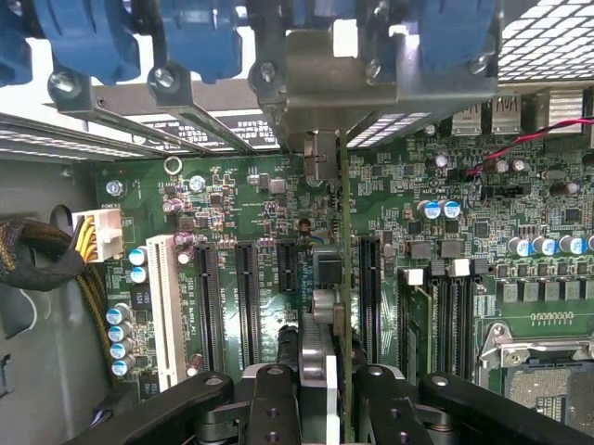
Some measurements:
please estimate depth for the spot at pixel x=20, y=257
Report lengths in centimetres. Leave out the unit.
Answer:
13
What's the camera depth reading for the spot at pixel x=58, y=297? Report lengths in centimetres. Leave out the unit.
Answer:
16
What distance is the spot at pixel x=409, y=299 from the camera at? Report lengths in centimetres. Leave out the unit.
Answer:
17
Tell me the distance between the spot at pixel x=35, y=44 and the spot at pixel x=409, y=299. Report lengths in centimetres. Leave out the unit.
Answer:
16
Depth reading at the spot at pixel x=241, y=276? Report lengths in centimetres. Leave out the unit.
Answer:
18
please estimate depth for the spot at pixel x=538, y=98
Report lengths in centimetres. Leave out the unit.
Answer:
15
